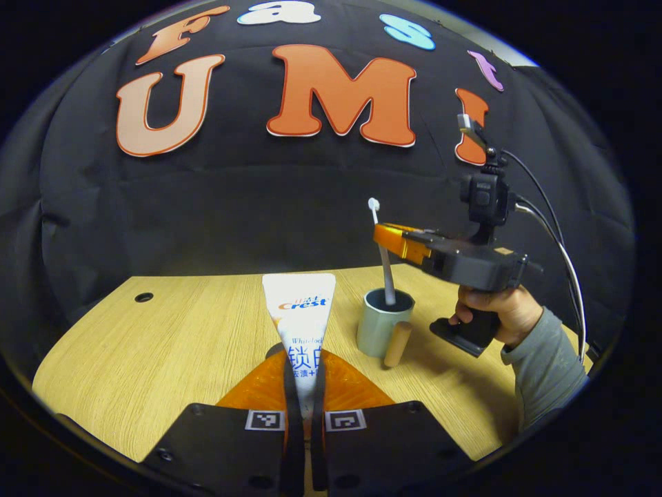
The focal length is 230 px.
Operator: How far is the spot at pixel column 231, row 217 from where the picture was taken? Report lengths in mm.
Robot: 518 mm.
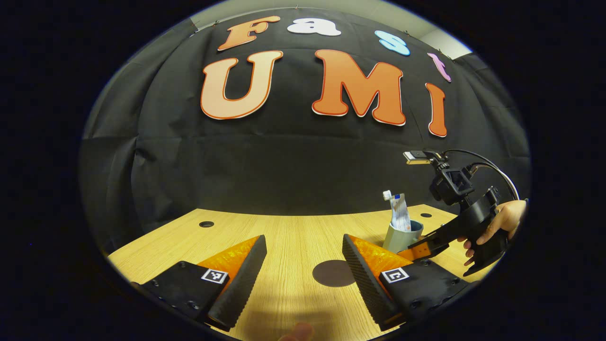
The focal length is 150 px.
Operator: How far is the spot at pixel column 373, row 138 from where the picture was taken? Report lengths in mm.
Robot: 494 mm.
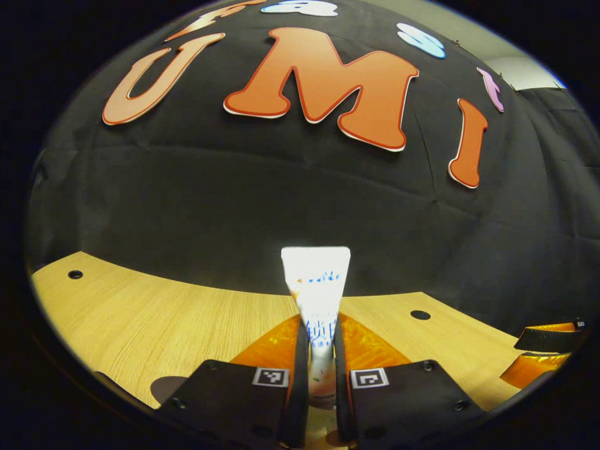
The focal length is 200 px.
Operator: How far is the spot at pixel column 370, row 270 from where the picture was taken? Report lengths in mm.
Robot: 460 mm.
